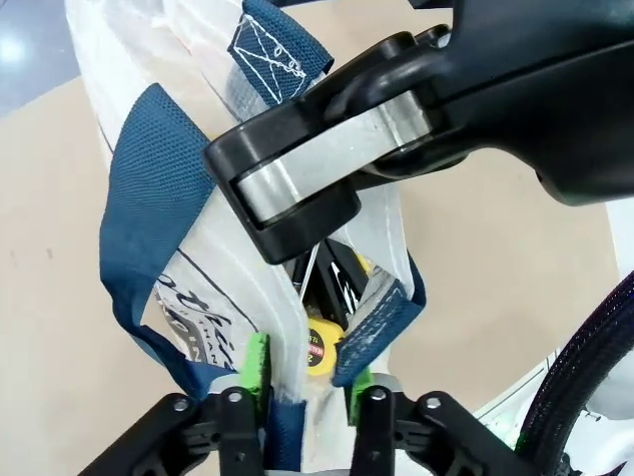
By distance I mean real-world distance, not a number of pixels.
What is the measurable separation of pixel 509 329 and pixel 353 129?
504 millimetres

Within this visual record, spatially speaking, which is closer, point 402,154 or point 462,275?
point 402,154

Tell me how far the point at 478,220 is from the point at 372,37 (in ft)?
0.951

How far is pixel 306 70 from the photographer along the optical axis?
101mm

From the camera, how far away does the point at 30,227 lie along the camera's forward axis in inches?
13.49

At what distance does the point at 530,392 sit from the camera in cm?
63.6

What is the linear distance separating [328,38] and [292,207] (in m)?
0.439

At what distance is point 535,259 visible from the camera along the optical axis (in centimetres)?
48.0

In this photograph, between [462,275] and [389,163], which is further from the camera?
[462,275]

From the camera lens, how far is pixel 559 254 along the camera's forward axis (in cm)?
49.3

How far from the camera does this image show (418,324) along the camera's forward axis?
1.413 feet

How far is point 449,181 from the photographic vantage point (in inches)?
17.76

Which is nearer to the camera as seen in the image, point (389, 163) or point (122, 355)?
point (389, 163)

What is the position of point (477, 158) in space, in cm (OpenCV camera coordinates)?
(22.3, -11.3, 46.5)

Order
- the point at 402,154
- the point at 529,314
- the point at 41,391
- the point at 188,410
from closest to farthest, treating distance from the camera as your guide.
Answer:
the point at 402,154 → the point at 188,410 → the point at 41,391 → the point at 529,314

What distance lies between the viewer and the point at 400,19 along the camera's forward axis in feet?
1.489

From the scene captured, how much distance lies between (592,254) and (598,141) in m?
0.652

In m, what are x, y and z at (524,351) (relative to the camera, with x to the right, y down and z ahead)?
(0.315, 0.169, 0.468)

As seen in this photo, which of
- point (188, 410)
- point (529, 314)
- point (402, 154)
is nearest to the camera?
point (402, 154)

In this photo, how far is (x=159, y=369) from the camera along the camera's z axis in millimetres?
365

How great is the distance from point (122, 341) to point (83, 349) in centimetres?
5.4

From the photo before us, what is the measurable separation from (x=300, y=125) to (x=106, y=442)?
46.2cm

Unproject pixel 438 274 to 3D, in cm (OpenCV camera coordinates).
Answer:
(15.4, 4.5, 44.0)
